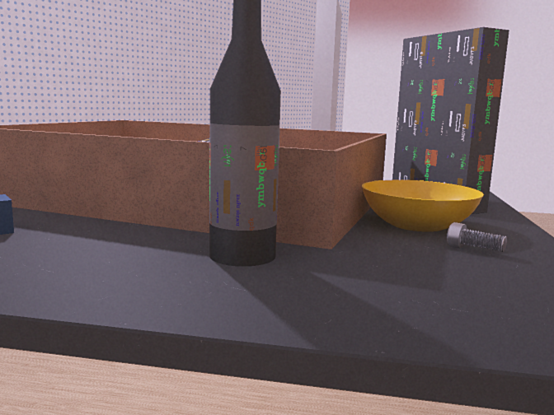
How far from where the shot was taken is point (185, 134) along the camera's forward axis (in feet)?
3.62

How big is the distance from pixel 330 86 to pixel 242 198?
83.62 inches

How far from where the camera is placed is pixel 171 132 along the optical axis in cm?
111.4

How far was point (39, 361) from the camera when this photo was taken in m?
2.02

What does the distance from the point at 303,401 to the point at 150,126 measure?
1.17m

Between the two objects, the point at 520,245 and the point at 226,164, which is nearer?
the point at 226,164

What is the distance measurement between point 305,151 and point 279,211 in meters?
0.08

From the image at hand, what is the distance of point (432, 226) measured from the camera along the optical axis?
0.69 metres

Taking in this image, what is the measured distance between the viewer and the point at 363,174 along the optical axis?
775mm

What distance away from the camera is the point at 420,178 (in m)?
0.92

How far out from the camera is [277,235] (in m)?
0.64

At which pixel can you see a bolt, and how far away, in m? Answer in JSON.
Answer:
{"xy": [474, 238], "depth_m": 0.622}

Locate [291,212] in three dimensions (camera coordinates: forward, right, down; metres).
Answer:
(0.626, 0.018, 0.006)

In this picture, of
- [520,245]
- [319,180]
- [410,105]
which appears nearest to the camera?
[319,180]

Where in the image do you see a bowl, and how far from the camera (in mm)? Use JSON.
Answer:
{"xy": [420, 209], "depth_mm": 669}

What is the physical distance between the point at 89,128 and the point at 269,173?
654mm

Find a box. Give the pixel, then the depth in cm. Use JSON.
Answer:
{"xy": [450, 108], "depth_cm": 84.4}

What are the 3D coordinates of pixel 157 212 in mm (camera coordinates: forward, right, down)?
(695, -165, 7)

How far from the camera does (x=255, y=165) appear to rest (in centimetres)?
52.3

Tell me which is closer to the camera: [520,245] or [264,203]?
[264,203]
